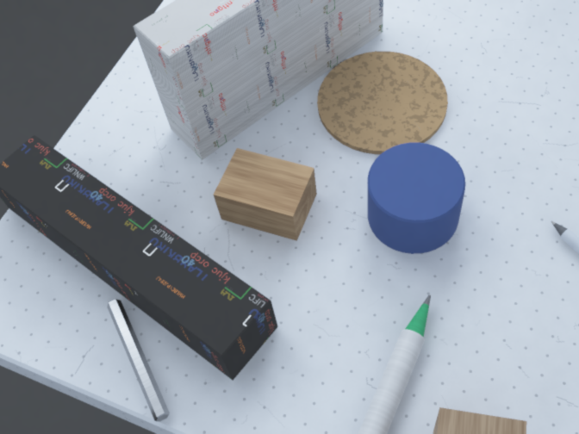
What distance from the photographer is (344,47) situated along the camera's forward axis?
0.52 metres

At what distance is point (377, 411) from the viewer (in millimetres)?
377

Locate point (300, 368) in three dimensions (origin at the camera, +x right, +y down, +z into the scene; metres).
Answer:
(0.006, 0.084, 0.407)

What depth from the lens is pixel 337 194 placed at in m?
0.47

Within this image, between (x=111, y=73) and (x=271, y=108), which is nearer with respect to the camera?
(x=271, y=108)

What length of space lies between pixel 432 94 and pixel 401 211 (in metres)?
0.12

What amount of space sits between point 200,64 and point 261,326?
15.5 centimetres

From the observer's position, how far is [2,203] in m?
1.25

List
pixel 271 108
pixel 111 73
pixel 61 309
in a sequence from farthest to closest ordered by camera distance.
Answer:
pixel 111 73 > pixel 271 108 > pixel 61 309

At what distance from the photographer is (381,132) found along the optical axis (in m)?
0.48

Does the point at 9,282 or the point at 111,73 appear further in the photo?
the point at 111,73

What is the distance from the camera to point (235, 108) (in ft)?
1.56

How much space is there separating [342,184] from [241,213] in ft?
0.23

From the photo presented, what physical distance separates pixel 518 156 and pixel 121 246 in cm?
25.4

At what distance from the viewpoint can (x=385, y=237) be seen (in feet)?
1.42

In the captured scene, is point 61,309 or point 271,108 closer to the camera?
point 61,309

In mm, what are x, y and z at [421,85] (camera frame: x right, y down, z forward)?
(91, -90, 501)

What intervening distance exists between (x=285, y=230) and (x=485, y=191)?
0.13 meters

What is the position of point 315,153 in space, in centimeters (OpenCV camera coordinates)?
(1.7, -4.2, 48.4)

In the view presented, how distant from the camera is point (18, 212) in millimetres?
467

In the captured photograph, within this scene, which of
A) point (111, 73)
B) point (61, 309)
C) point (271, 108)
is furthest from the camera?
point (111, 73)

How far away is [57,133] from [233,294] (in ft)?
3.36

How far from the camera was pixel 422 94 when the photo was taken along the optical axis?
1.632 ft
